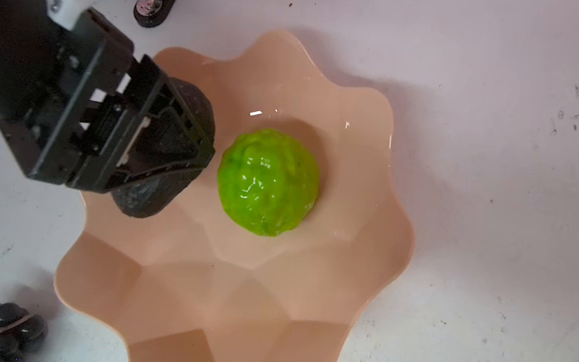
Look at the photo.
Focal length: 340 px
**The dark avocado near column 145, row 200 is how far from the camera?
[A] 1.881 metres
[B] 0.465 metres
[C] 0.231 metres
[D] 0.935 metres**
[C]

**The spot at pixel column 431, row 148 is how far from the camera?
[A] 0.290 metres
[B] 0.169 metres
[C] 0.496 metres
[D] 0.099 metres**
[A]

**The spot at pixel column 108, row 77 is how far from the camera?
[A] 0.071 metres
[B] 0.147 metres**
[B]

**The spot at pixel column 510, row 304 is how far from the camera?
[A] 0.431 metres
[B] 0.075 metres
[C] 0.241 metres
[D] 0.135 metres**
[C]

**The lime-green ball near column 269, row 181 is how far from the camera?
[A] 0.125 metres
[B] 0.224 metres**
[B]

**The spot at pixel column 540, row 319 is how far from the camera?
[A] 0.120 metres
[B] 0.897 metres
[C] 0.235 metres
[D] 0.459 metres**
[C]

